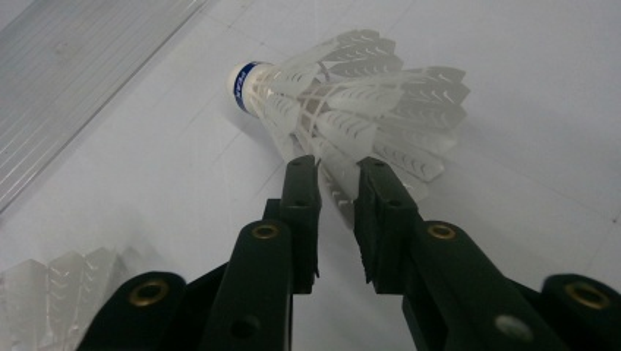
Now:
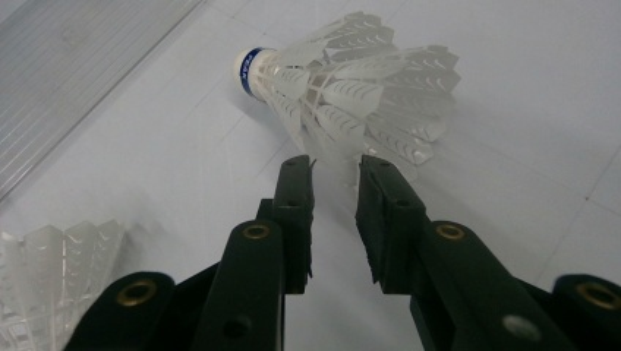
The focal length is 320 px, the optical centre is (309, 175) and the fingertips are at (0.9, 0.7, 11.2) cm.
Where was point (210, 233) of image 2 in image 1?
[205, 257]
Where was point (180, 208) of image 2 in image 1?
[175, 230]
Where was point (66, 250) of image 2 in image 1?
[51, 284]
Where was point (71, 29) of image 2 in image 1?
[64, 42]
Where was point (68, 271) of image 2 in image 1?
[52, 307]
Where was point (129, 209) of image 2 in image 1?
[122, 232]
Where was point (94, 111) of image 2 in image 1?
[87, 127]
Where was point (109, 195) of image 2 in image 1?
[101, 216]
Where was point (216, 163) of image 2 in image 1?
[211, 182]
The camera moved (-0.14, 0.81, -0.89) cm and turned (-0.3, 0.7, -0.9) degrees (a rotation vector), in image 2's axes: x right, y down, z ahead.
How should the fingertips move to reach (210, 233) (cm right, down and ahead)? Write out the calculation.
Same point in image 1: (205, 257)
Lens distortion: small
Without the rotation = (205, 257) rotated by (0.3, -0.7, 0.9) degrees = (200, 254)
Disparity in y = 254 − 233 = 21 px
Pixels from centre = 254 − 175 = 79 px
Depth = (focal length × move down − pixels from centre × move ahead) / disparity = (320 × 0.81 − 79 × (-0.89)) / 21 = (259.2 − (-70.31)) / 21 = 329.51 / 21 = 15.7 cm
Right of the camera = (x − centre x) × depth / focal length = (210 − 309) × 15.7 / 320 = -4.9 cm
Down from the camera = (y − centre y) × depth / focal length = (233 − 175) × 15.7 / 320 = 2.8 cm
Offset = (right, down, depth) − fingertips = (-4.9, 2.8, 15.7) − (0.9, 0.7, 11.2) = (-5.8, 2.1, 4.5) cm
Between the fingers? no
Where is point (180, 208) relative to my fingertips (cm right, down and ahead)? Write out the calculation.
Same point in image 1: (175, 230)
Lens distortion: small
Without the rotation = (175, 230) rotated by (0.3, -0.7, 0.9) degrees = (170, 226)
Disparity in y = 226 − 208 = 18 px
Pixels from centre = 226 − 175 = 51 px
Depth = (focal length × move down − pixels from centre × move ahead) / disparity = (320 × 0.81 − 51 × (-0.89)) / 18 = (259.2 − (-45.39)) / 18 = 304.59 / 18 = 16.9 cm
Right of the camera = (x − centre x) × depth / focal length = (180 − 309) × 16.9 / 320 = -6.8 cm
Down from the camera = (y − centre y) × depth / focal length = (208 − 175) × 16.9 / 320 = 1.7 cm
Offset = (right, down, depth) − fingertips = (-6.8, 1.7, 16.9) − (0.9, 0.7, 11.2) = (-7.7, 1.0, 5.7) cm
Between the fingers? no
